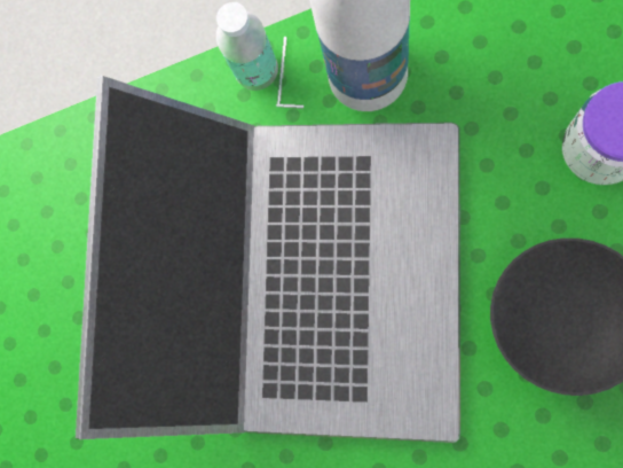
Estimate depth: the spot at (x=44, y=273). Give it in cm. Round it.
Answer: around 94 cm
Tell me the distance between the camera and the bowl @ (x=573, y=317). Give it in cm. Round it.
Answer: around 87 cm
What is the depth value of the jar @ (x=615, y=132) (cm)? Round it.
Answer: around 80 cm
